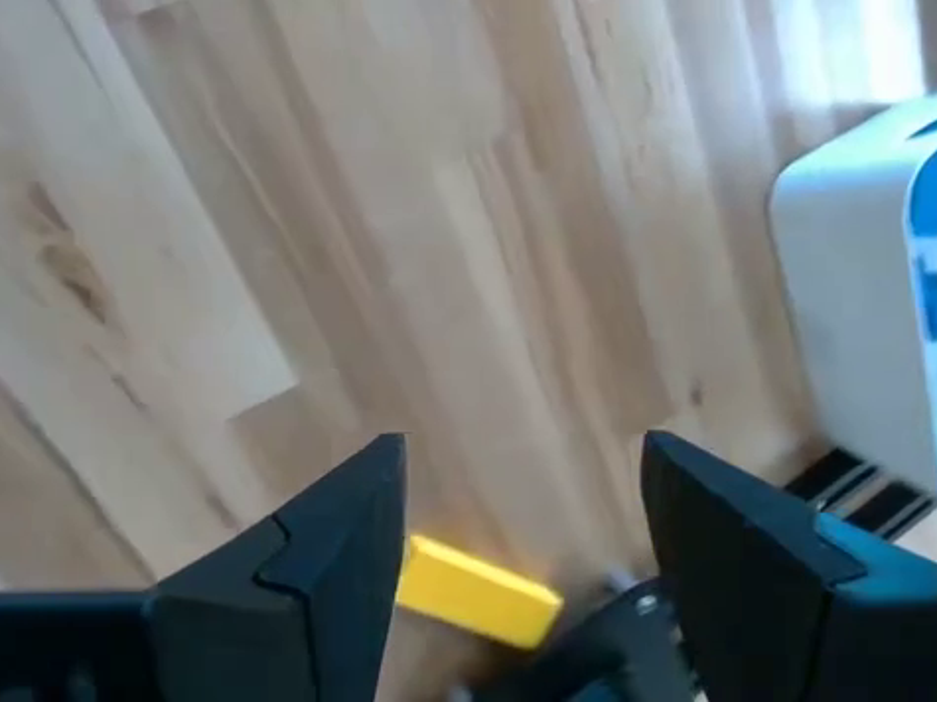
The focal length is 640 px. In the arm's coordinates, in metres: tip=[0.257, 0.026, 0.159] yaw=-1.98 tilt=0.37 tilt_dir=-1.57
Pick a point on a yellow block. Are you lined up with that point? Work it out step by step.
Yellow block: at (478, 588)
Going straight down, the gripper lands at: (356, 309)
Offset right in the picture ≈ 0.052 m
Offset up in the picture ≈ -0.137 m
Picture right, in the arm's axes = (cos(yaw), sin(yaw)) = (cos(-1.98), sin(-1.98)) = (-0.398, -0.917)
Picture up, in the arm's axes = (-sin(yaw), cos(yaw)) = (0.917, -0.398)
Move = offset right × picture right + offset up × picture up = 0.052 × (-0.398, -0.917) + (-0.137) × (0.917, -0.398) = (-0.146, 0.007) m
Goal = tip + move = (0.257, 0.026) + (-0.146, 0.007) = (0.111, 0.033) m
Distance to move = √((-0.146)² + 0.007²) = 0.146 m
Lined up (within 0.02 m)? 0.146 ≥ 0.02, so no
